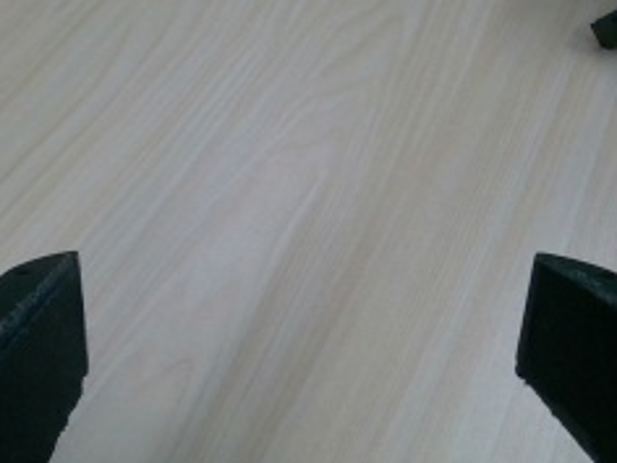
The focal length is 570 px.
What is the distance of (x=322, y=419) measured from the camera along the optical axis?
0.788 feet

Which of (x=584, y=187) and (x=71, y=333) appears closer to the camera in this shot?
(x=71, y=333)

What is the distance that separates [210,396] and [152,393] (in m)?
0.03

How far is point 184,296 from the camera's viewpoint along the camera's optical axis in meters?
0.26

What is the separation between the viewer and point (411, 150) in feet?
1.01

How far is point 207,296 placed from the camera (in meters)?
0.26

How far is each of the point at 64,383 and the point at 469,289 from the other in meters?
0.22

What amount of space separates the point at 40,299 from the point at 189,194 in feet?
0.69

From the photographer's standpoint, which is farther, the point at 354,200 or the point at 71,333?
the point at 354,200

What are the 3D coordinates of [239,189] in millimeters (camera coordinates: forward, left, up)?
(287, 36, 21)

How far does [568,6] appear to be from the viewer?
1.213 ft

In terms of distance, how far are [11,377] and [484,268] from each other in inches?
9.61

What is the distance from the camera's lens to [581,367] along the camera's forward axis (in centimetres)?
8.7

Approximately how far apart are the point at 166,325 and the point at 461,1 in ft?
0.88

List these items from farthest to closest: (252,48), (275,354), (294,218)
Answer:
(252,48)
(294,218)
(275,354)

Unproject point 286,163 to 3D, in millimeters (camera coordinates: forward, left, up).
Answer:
(297, 12, 35)

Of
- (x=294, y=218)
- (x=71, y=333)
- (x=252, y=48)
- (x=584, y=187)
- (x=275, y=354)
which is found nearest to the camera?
(x=71, y=333)

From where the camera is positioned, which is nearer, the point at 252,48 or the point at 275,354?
the point at 275,354

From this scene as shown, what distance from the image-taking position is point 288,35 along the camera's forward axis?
1.115 ft

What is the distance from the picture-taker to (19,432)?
69 millimetres

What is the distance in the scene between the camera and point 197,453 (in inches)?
9.01

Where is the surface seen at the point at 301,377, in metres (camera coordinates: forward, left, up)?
(0.247, 0.003, -0.064)

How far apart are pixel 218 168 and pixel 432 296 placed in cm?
12.4
